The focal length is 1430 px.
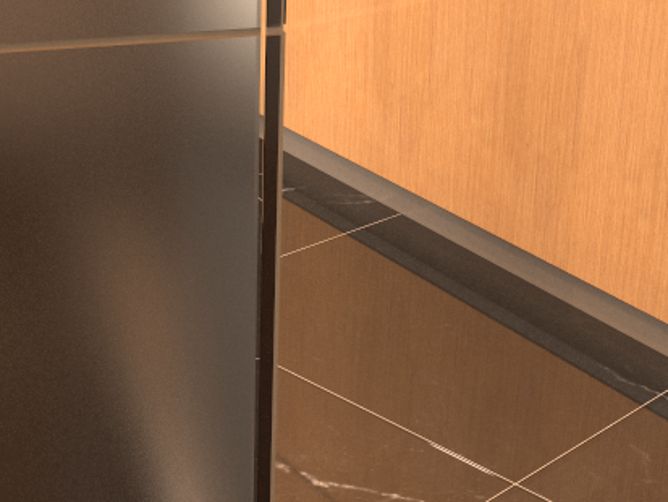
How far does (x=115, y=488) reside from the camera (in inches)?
71.1

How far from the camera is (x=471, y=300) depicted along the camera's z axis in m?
1.42

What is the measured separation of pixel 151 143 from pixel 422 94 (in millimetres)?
379

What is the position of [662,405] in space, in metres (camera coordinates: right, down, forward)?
(0.28, 0.13, 1.22)

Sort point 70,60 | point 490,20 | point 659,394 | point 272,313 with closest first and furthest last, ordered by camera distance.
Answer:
point 659,394 < point 490,20 < point 70,60 < point 272,313

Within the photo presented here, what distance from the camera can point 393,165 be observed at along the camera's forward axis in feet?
4.86

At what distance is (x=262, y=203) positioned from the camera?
172 cm

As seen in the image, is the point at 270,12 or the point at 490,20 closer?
the point at 490,20

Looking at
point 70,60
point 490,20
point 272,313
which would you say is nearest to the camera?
point 490,20

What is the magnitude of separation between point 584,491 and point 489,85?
389mm

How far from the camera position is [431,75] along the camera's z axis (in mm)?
1397

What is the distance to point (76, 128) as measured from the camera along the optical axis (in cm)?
161

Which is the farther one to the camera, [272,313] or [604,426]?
[272,313]

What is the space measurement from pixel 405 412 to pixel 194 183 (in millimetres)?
373

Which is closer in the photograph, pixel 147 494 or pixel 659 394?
pixel 659 394

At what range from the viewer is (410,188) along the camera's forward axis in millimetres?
1465

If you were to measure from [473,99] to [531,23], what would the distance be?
4.6 inches

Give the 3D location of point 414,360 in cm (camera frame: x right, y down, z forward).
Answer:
(9, 12, 152)

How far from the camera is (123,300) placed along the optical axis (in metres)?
1.71

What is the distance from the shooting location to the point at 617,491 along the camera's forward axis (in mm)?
1292

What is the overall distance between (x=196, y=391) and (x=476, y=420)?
469 mm

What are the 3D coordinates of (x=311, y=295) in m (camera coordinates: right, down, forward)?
(-0.03, 0.05, 1.67)

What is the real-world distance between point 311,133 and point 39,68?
0.30 meters
